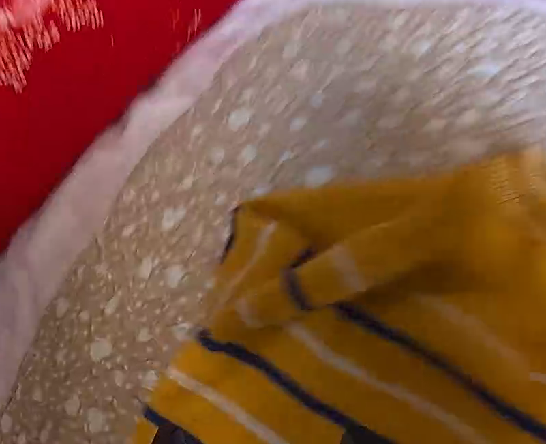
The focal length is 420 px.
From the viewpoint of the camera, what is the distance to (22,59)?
0.269 metres

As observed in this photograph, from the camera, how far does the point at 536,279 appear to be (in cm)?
13.0

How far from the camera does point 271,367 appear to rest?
15.4 centimetres

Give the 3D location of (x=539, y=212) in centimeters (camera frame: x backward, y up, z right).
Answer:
(-14.6, 1.0, 10.6)

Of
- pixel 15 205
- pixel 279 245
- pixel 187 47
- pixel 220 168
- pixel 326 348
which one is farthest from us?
pixel 187 47

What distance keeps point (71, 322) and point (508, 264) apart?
0.216 metres

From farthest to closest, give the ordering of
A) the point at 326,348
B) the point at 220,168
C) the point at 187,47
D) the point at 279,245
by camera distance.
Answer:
the point at 187,47
the point at 220,168
the point at 279,245
the point at 326,348

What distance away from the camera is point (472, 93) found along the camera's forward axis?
0.204 metres

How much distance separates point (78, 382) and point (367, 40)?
274mm

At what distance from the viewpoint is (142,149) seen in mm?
289

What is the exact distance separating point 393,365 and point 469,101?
0.146 metres

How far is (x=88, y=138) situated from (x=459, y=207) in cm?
30.3

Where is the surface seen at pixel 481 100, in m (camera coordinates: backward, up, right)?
(-0.199, 0.070, 0.108)

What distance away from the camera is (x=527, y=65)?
0.207 m

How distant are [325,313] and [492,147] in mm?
110

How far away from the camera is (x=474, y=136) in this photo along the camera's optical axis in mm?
183

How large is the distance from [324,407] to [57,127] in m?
0.302

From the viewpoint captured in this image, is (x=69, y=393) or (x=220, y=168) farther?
(x=220, y=168)

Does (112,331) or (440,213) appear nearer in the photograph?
(440,213)

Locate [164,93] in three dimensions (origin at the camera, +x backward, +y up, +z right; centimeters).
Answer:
(-33.3, 11.0, -8.7)

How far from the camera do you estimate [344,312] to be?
156mm

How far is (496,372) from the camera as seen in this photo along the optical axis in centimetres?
11.9
